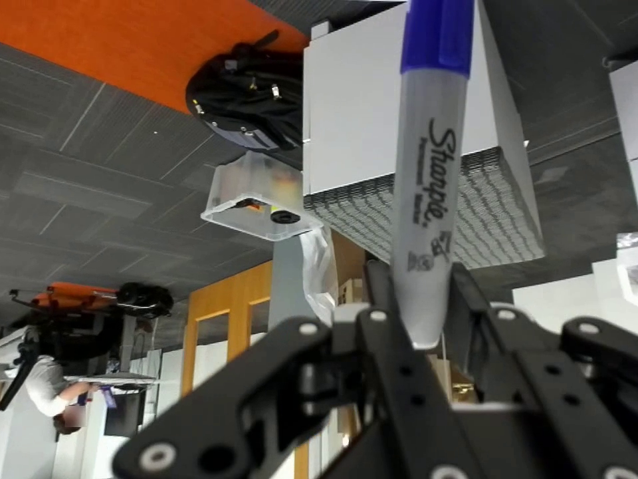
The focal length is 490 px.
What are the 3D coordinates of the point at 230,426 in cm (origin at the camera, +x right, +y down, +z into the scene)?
(-1.6, 3.4, 8.9)

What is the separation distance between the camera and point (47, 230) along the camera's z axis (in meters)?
3.080

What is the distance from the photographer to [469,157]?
3.374 feet

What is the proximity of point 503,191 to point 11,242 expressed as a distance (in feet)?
10.833

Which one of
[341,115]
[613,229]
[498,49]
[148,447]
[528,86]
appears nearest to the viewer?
[148,447]

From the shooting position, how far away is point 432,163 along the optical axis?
0.448 ft

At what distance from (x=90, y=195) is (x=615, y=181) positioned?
2611 millimetres

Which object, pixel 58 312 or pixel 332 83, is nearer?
pixel 332 83

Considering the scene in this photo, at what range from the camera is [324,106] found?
4.248 feet

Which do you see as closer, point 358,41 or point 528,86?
point 358,41

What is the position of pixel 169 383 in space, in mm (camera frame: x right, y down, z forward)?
(-1704, 1639, 5569)

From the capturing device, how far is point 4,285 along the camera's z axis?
4.316 metres

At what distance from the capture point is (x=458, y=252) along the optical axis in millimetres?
1505

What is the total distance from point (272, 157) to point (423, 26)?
200.5cm

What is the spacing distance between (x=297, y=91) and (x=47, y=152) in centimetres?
133.8

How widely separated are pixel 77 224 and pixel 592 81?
2.773m

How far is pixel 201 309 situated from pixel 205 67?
310.9cm

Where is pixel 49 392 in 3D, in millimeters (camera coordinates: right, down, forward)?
(-2333, 1323, 4252)

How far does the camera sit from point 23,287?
14.294 feet

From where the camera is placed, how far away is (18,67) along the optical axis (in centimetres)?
165.4

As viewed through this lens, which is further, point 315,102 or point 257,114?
point 257,114

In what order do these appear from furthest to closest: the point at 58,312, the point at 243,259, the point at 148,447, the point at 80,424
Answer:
the point at 58,312 → the point at 80,424 → the point at 243,259 → the point at 148,447

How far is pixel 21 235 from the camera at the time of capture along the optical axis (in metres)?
3.158
